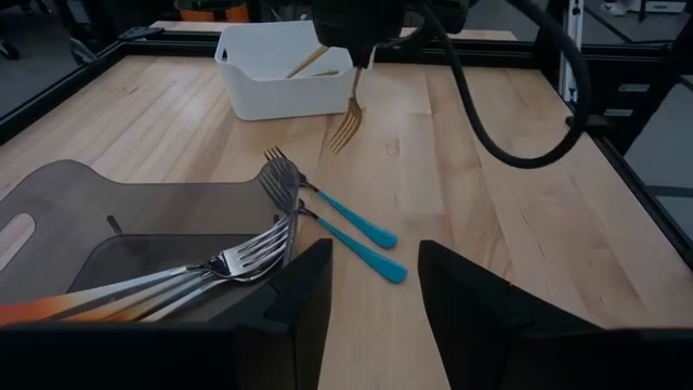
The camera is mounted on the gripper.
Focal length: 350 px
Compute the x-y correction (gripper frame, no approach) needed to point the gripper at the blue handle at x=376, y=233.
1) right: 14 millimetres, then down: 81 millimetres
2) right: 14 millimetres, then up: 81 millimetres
1)
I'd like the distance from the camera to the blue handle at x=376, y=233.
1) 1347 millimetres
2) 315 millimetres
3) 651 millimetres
2)
